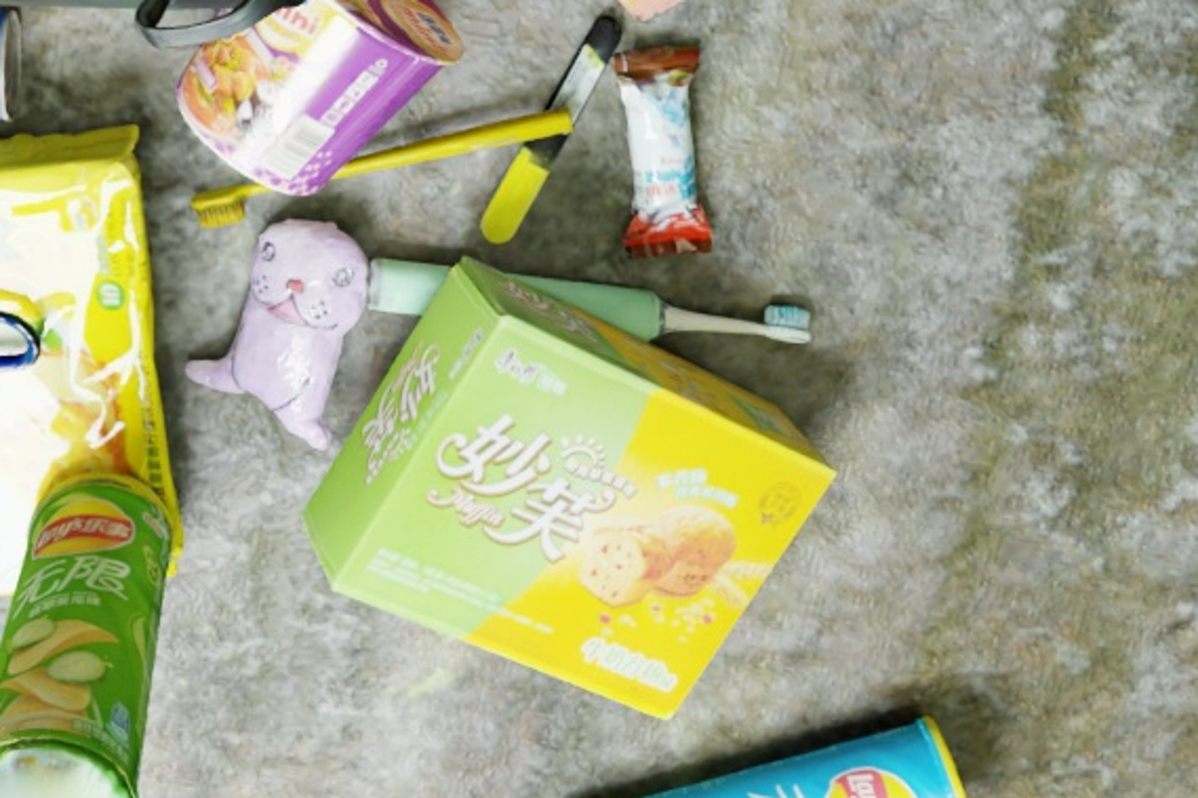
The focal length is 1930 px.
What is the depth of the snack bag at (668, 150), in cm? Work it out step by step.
Endpoints: (656, 45), (668, 254)
Real size ≈ 10.2 cm
Size in the image = sqrt((668 - 656)^2 + (254 - 45)^2) = 209 px
Distance from the camera = focal length * real size / size in the image = 1930 * 10.2 / 209 = 94.2 cm
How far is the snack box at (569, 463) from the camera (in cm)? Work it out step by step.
Endpoints: (367, 405), (754, 597)
Real size ≈ 20.9 cm
Size in the image = sqrt((754 - 367)^2 + (597 - 405)^2) = 432 px
Distance from the camera = focal length * real size / size in the image = 1930 * 20.9 / 432 = 93.4 cm
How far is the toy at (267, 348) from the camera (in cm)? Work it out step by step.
Endpoints: (328, 221), (231, 393)
Real size ≈ 9.7 cm
Size in the image = sqrt((328 - 231)^2 + (393 - 221)^2) = 197 px
Distance from the camera = focal length * real size / size in the image = 1930 * 9.7 / 197 = 95.0 cm
